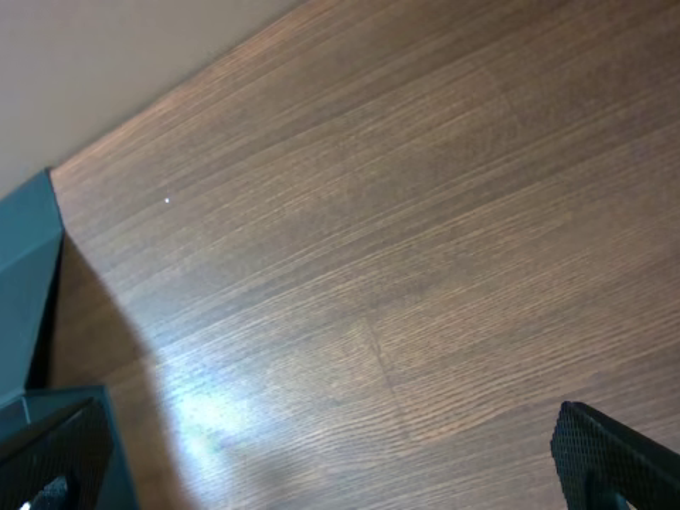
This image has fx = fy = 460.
Which one is more in the foreground, point x=131, y=322 or point x=29, y=179?
Point x=131, y=322
Which one is more in the foreground, point x=133, y=326 or point x=626, y=264?
Point x=626, y=264
Which one is more in the foreground, point x=513, y=182 or point x=84, y=339?
Point x=513, y=182
How much distance lies between point x=29, y=179 and point x=626, y=264, point to point? Roughly is fine. Don't use digits.
Five hundred sixty-five millimetres
What's the z-distance of point x=621, y=26 from the camera? Roughly is fine. Don't use digits.
Three hundred thirty-six millimetres
Based on this photo, what's the distance between point x=131, y=322 and point x=621, y=26? Roughly is fine. Don't use digits.
Four hundred sixty-seven millimetres
